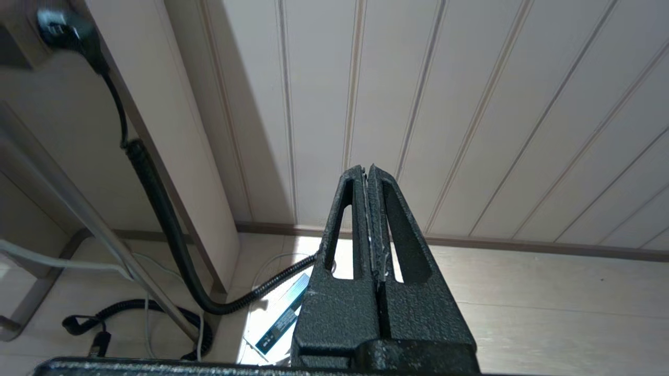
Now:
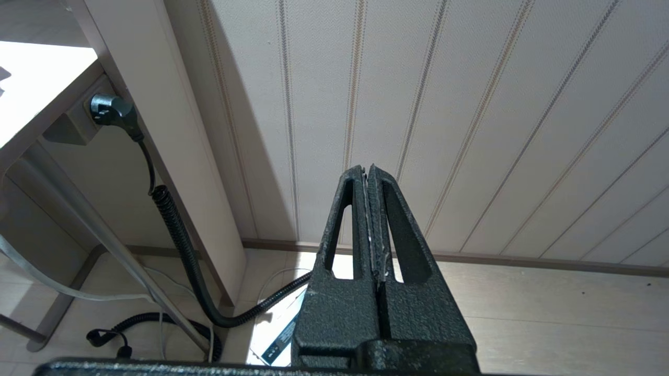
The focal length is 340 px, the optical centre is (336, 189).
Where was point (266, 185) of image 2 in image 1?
[261, 160]
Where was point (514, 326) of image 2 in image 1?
[528, 314]
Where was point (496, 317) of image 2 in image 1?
[509, 304]
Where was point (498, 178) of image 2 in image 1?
[513, 151]
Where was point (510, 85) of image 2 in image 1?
[531, 38]
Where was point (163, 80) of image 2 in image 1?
[140, 21]
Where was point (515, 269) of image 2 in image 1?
[527, 255]
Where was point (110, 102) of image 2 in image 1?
[62, 17]
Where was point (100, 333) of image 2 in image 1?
[78, 320]
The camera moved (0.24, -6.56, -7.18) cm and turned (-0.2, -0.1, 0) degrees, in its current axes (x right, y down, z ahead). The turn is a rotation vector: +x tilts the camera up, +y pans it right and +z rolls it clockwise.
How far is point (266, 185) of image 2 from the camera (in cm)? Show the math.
In image 1: (261, 160)
Lens distortion: small
Corrected for the turn = (261, 160) rotated by (0.2, 0.1, 0) degrees = (262, 159)
Parallax in y = 159 - 185 = -26 px
Pixels from centre = 159 - 189 = -30 px
Depth = (focal length * move down - pixels from centre * move ahead) / parallax = (340 * (-6.56) - (-30) * (-7.18)) / (-26) = (-2230.4 - 215.4) / (-26) = -2445.8 / (-26) = 94.1 cm
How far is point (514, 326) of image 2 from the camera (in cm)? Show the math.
In image 1: (528, 314)
Lens distortion: small
Corrected for the turn = (528, 314) rotated by (0.2, 0.1, 0) degrees = (529, 313)
Parallax in x = 529 - 514 = 15 px
Pixels from centre = 529 - 336 = 193 px
Depth = (focal length * move right - pixels from centre * move ahead) / parallax = (340 * 0.24 - 193 * (-7.18)) / 15 = (81.6 - (-1385.74)) / 15 = 1467.34 / 15 = 97.8 cm
